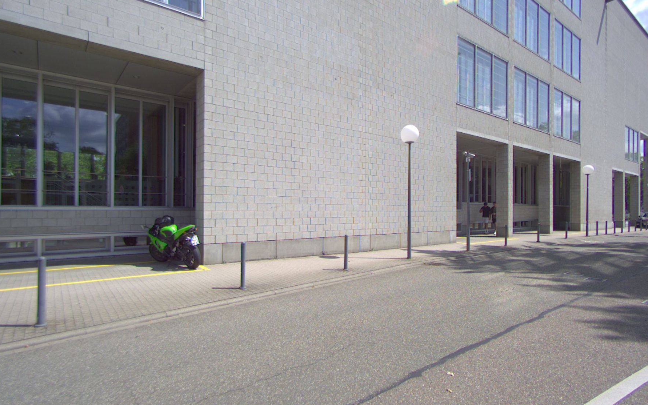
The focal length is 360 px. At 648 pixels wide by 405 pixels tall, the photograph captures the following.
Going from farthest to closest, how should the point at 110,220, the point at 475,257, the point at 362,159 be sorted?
the point at 362,159 > the point at 475,257 > the point at 110,220

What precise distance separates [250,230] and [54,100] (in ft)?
28.3

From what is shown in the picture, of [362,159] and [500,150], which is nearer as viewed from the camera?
[362,159]

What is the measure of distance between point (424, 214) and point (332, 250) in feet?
16.4

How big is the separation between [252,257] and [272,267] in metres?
1.46

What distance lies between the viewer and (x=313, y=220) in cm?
1103

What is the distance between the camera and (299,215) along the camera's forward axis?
10686 mm

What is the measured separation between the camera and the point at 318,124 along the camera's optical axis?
11.2 meters

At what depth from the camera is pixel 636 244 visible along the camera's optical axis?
14025 millimetres

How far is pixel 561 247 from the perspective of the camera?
44.7 feet

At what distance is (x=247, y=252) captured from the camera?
9.62 m

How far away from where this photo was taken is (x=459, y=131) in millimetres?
16562

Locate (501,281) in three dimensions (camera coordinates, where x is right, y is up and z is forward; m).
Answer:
(3.54, -1.53, 7.21)

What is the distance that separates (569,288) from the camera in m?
6.57

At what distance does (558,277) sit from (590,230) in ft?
61.1

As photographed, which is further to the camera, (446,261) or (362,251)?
(362,251)

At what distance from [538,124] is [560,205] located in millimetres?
11921

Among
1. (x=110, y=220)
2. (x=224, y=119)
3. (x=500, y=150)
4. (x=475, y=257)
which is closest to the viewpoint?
(x=224, y=119)

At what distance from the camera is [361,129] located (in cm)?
1230

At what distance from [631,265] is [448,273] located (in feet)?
16.2

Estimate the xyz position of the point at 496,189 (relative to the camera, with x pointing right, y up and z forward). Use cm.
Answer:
(924, 64, 1936)

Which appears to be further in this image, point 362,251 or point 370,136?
point 370,136

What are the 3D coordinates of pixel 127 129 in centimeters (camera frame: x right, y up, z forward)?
(-931, 334, 1685)
